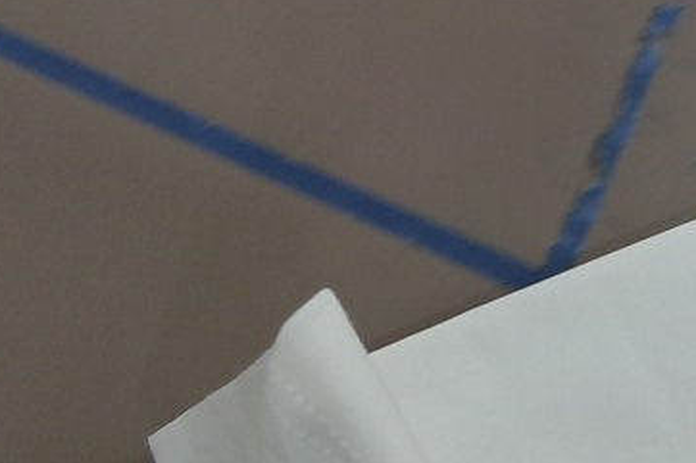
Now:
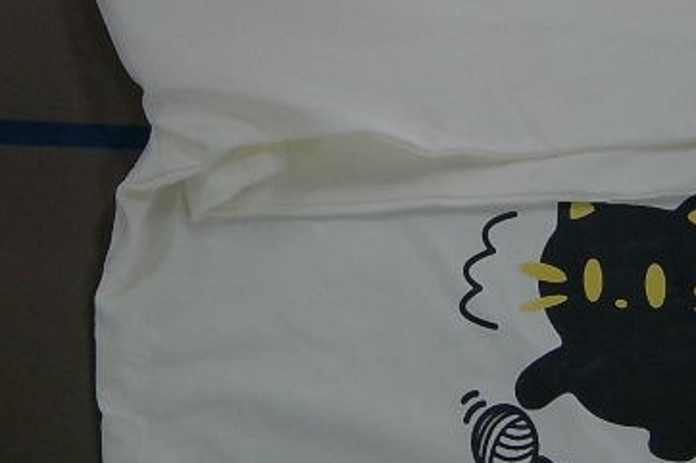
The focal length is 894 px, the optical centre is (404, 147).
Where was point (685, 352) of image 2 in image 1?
out of view
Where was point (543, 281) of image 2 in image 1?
out of view
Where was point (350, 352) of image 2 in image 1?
out of view
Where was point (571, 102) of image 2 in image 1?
out of view
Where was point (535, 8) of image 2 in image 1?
out of view
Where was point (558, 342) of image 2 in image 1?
out of view
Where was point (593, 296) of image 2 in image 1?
out of view
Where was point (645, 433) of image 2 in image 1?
out of view
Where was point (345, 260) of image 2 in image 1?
out of view
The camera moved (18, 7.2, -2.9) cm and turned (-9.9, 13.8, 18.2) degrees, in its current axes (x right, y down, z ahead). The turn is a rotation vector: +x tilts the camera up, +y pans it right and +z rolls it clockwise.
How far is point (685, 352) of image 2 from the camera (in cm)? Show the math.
Same point in image 1: out of view, so can't triangulate
Depth by eye ≈ 40.4 cm
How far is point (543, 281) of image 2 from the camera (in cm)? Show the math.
Same point in image 1: out of view, so can't triangulate
Depth by eye ≈ 39.6 cm
